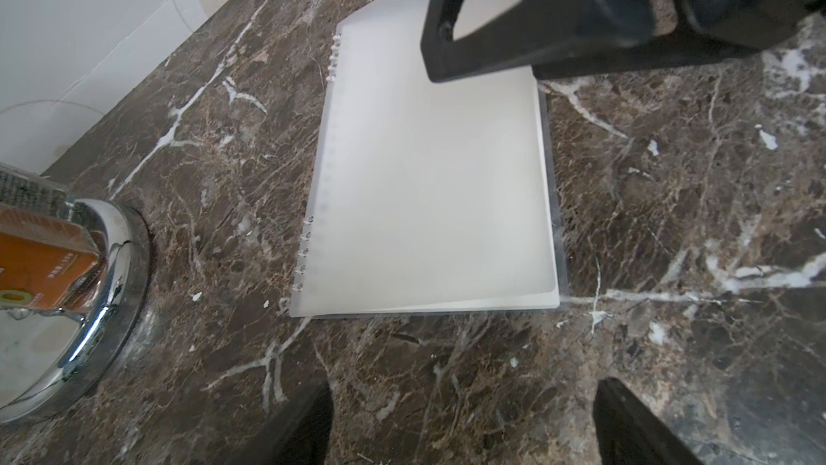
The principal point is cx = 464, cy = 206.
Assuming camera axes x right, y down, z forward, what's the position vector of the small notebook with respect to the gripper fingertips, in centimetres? (-2.0, -3.8, 10.1)
